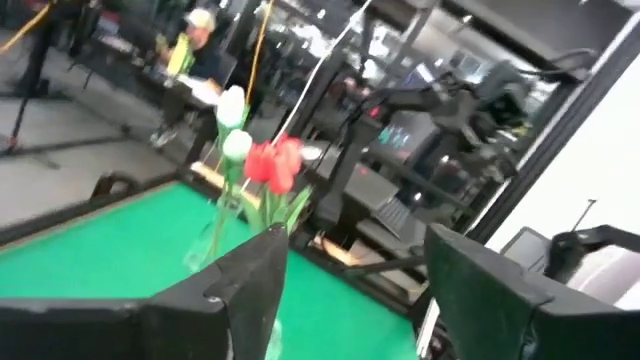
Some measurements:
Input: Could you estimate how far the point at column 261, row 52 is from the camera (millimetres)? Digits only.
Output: 3469
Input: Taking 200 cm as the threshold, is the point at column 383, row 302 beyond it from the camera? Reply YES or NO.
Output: NO
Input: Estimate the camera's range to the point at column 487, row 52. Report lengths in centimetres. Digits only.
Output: 329.6
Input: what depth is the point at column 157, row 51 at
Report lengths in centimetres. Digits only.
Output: 228.9
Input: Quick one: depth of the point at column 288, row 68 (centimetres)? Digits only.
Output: 349.3
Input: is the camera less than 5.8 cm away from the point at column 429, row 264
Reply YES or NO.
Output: NO
